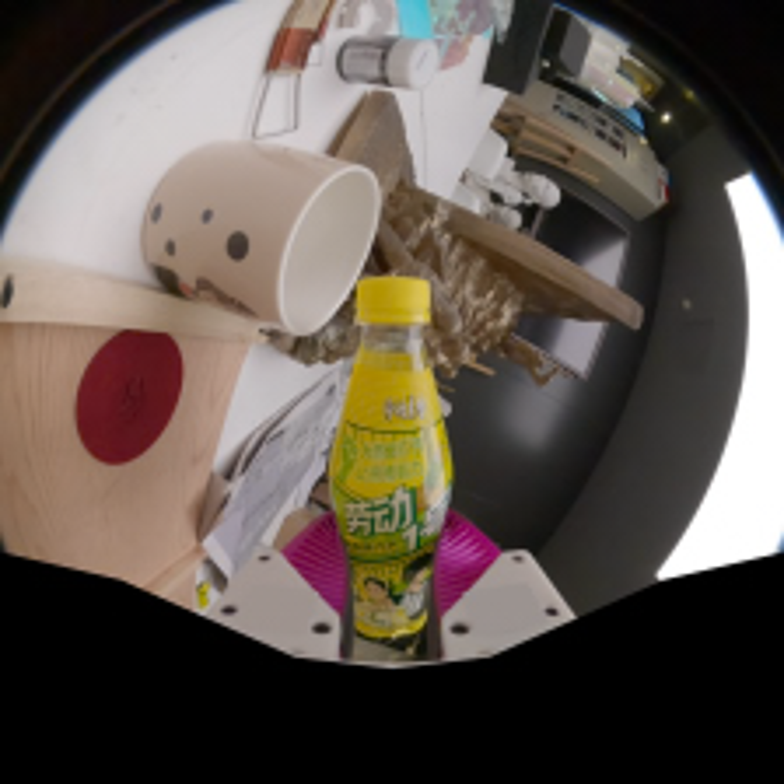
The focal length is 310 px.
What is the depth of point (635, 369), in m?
2.153
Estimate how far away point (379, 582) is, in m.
0.120
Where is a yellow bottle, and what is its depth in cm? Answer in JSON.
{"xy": [390, 463], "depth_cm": 10.6}
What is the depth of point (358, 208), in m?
0.137
